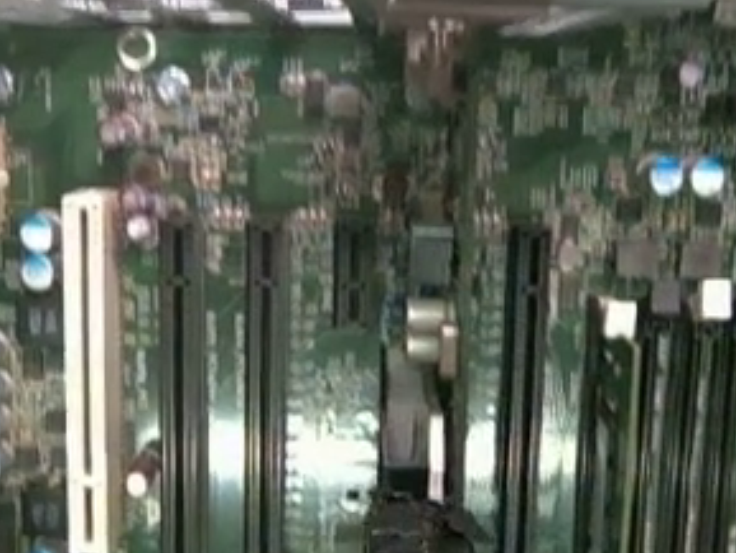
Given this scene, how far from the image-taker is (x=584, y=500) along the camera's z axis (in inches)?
9.77

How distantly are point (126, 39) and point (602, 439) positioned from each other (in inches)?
5.82

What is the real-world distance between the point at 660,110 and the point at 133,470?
0.15 metres

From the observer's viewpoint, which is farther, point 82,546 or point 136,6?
point 82,546

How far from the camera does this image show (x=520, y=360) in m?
0.24

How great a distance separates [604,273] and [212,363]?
96mm

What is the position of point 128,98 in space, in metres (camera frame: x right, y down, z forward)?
(-0.056, -0.042, 0.233)

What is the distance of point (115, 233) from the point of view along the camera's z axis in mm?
233

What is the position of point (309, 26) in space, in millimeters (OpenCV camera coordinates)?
(-13, -58, 228)

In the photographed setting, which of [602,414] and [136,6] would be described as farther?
[602,414]

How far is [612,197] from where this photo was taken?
9.28 inches

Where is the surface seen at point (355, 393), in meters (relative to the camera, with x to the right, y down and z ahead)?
(-0.003, 0.028, 0.245)

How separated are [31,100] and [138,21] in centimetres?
3.2

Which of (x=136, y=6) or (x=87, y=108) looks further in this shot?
(x=87, y=108)

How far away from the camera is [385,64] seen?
0.23m

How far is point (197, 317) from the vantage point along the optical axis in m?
0.24

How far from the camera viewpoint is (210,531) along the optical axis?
25.2 cm

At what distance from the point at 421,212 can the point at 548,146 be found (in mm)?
34

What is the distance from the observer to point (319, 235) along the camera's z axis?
0.24 m

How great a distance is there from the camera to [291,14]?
0.682 feet
